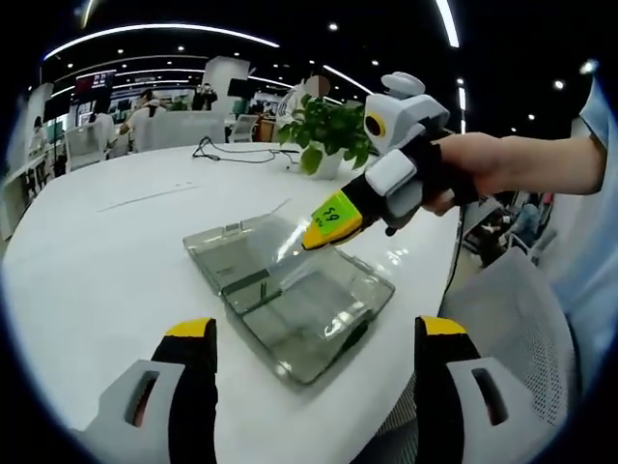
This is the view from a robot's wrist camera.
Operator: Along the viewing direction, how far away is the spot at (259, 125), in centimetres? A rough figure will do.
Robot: Around 379 centimetres.
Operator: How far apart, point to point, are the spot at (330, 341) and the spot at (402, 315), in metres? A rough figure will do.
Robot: roughly 0.12 metres
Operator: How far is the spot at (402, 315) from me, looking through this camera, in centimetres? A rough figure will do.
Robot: The spot at (402, 315) sits about 25 centimetres away.
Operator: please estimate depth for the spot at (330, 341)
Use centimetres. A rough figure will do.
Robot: It's 20 centimetres away.
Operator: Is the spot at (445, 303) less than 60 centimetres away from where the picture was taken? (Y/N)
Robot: Y
